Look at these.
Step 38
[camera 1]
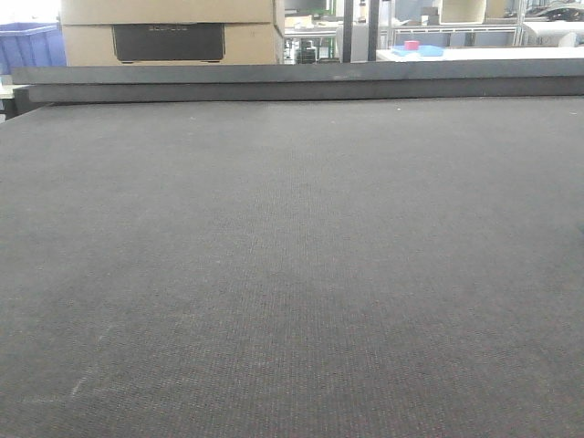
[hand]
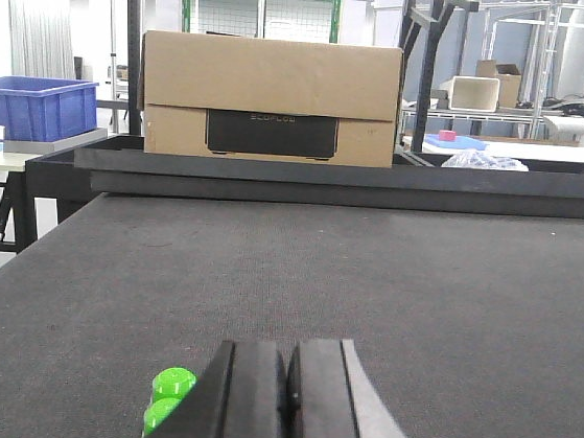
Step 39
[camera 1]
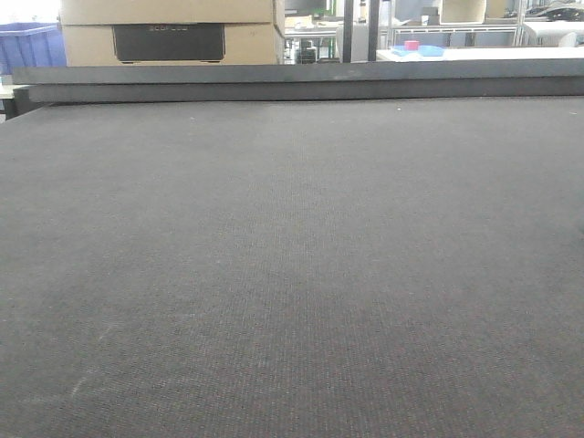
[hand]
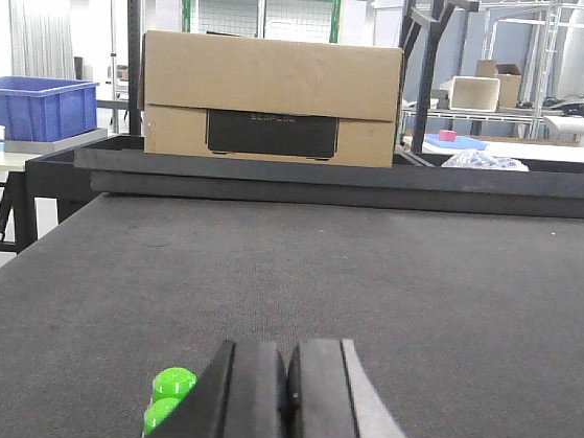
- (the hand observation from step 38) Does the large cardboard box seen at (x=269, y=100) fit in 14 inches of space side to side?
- Yes.
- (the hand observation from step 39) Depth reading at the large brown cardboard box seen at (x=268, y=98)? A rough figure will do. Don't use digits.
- Thirty-six inches.
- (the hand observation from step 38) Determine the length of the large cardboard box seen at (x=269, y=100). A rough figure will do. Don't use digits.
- Eighteen inches.
